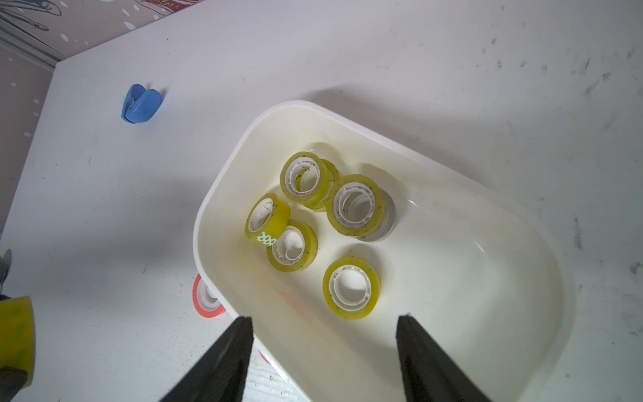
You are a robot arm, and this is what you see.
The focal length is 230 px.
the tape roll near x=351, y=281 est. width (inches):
1.9
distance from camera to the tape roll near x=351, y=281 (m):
0.212
